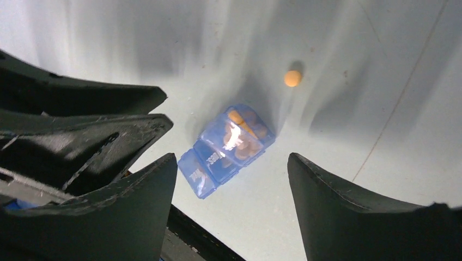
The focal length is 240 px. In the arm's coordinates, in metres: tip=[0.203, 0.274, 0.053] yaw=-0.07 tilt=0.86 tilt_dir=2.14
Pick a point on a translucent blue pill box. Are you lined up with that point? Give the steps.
Translucent blue pill box: pixel (235, 140)
Spot straight below the gripper: (242, 153)
Offset right in the picture ≈ -0.007 m
Offset up in the picture ≈ 0.009 m
Picture right, in the arm's axes = (cos(yaw), sin(yaw)) = (cos(-0.07), sin(-0.07)) = (0.998, -0.070)
Picture up, in the arm's axes = (-sin(yaw), cos(yaw)) = (0.070, 0.998)
Move = offset right * picture right + offset up * picture up = -0.007 * (0.998, -0.070) + 0.009 * (0.070, 0.998) = (-0.006, 0.009) m
Goal = tip + move = (0.203, 0.274) + (-0.006, 0.009) = (0.197, 0.283) m
Distance to move = sqrt((-0.006)^2 + 0.009^2) = 0.011 m
Lined up (within 0.02 m)? 0.011 < 0.02, so yes
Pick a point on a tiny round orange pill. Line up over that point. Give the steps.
Tiny round orange pill: pixel (292, 78)
Spot straight below the gripper: (242, 153)
Offset right in the picture ≈ 0.025 m
Offset up in the picture ≈ 0.050 m
Picture right, in the arm's axes = (cos(yaw), sin(yaw)) = (cos(-0.07), sin(-0.07)) = (0.998, -0.070)
Picture up, in the arm's axes = (-sin(yaw), cos(yaw)) = (0.070, 0.998)
Move = offset right * picture right + offset up * picture up = 0.025 * (0.998, -0.070) + 0.050 * (0.070, 0.998) = (0.028, 0.048) m
Goal = tip + move = (0.203, 0.274) + (0.028, 0.048) = (0.231, 0.322) m
Distance to move = sqrt(0.028^2 + 0.048^2) = 0.056 m
Lined up before the move (within 0.02 m)? 0.056 >= 0.02, so no
